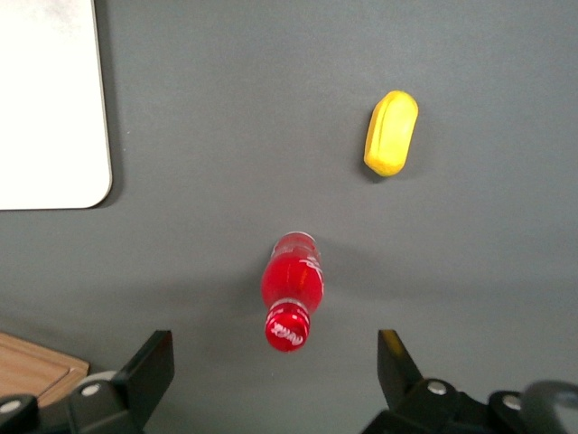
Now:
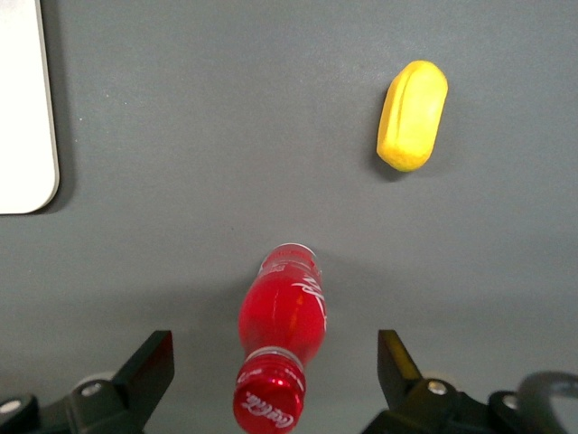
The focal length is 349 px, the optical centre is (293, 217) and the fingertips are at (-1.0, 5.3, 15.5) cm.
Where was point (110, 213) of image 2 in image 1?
[152, 208]
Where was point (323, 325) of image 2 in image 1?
[321, 289]
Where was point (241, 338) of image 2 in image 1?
[265, 297]
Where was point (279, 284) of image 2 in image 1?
[290, 260]
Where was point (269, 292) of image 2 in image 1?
[283, 266]
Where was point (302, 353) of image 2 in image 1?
[308, 305]
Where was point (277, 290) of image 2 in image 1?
[289, 264]
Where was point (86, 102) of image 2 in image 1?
[133, 119]
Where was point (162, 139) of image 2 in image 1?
[193, 148]
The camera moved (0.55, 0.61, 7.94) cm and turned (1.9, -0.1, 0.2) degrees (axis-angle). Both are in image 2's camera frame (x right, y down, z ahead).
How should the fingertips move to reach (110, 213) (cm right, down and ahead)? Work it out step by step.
Match in image 1: (152, 208)
Lens distortion: small
With the camera's turn undone = (152, 208) rotated by (-1.9, 0.1, -0.2) degrees = (153, 220)
Disparity in x = 153 - 110 = 43 px
Pixels from centre = 153 - 293 = -140 px
Depth = (focal length * move right - pixels from centre * move ahead) / disparity = (349 * 0.55 - (-140) * 7.94) / 43 = (191.95 - (-1111.6)) / 43 = 1303.55 / 43 = 30.3 cm
Right of the camera = (x - centre x) * depth / focal length = (110 - 293) * 30.3 / 349 = -15.9 cm
Down from the camera = (y - centre y) * depth / focal length = (213 - 217) * 30.3 / 349 = -0.3 cm
From the fingertips = (right, down, depth) - fingertips = (-15.9, -0.3, 30.3) - (-1.0, 5.3, 15.5) = (-14.9, -5.6, 14.8) cm
Would closing now pinch that exact spot? no
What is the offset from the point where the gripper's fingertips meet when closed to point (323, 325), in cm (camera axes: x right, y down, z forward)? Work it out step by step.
Match in image 1: (321, 289)
Lens distortion: small
With the camera's turn undone = (321, 289) rotated by (-1.9, 0.1, -0.2) degrees = (322, 301)
Disparity in y = 301 - 325 = -24 px
Pixels from centre = 301 - 217 = 84 px
Depth = (focal length * move down - pixels from centre * move ahead) / disparity = (349 * 0.61 - 84 * 7.94) / (-24) = (212.89 - 666.96) / (-24) = -454.07 / (-24) = 18.9 cm
Right of the camera = (x - centre x) * depth / focal length = (323 - 293) * 18.9 / 349 = 1.6 cm
Down from the camera = (y - centre y) * depth / focal length = (325 - 217) * 18.9 / 349 = 5.8 cm
From the fingertips = (right, down, depth) - fingertips = (1.6, 5.8, 18.9) - (-1.0, 5.3, 15.5) = (2.6, 0.5, 3.4) cm
Would closing now pinch that exact spot? no
